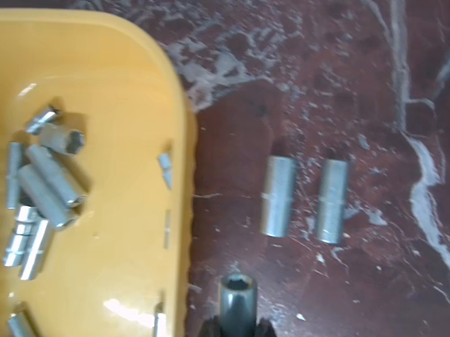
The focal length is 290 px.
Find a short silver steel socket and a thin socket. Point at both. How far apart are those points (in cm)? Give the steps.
Short silver steel socket: at (277, 196), depth ≈ 18.0 cm
Thin socket: at (48, 203), depth ≈ 20.2 cm
Offset across the image ≈ 15.5 cm
Depth offset = 20.2 - 18.0 = 2.2 cm
Straight-line distance = √(offset across the image² + depth offset²) = √(15.5² + 2.2²) = 15.7 cm
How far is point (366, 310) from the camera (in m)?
0.194
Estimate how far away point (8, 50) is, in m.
0.179
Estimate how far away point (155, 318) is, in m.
0.199
